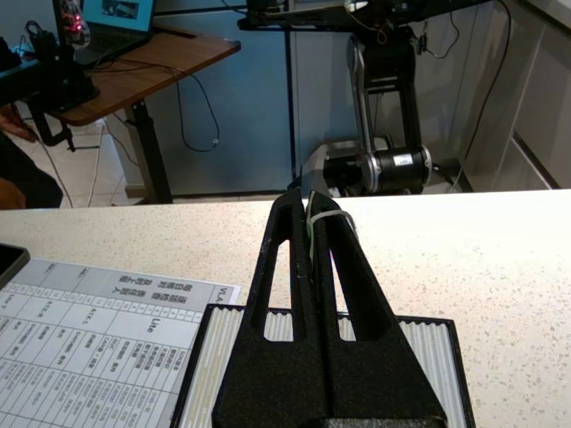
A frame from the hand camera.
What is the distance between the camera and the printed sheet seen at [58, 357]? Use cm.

Roughly 39.9 cm

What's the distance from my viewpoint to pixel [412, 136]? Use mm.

Roughly 1372 mm

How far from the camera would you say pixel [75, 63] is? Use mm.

Roughly 941 mm

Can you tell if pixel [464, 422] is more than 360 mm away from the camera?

No

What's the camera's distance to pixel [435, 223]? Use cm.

Roughly 51.2 cm

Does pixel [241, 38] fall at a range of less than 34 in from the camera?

No

